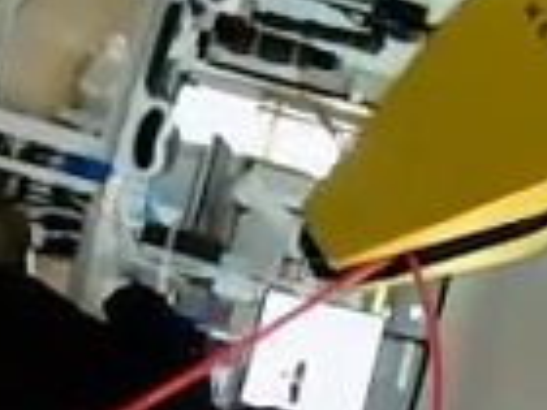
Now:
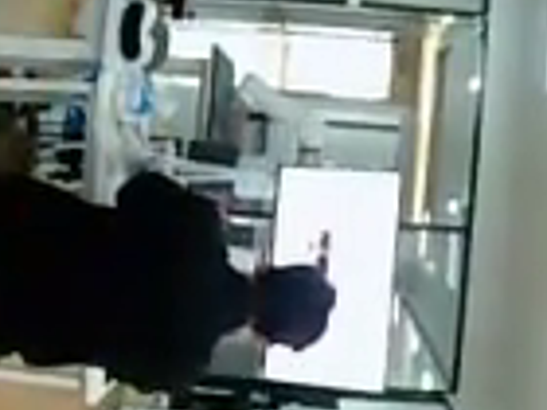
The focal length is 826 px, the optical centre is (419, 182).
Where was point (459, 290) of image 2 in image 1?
[408, 399]
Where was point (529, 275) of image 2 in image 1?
[482, 402]
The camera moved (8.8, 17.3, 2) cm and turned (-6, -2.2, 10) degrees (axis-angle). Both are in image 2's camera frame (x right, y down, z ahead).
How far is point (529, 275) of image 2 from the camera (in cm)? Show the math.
Same point in image 1: (482, 402)
Lens distortion: too large to triangulate
Estimated depth ≈ 526.9 cm
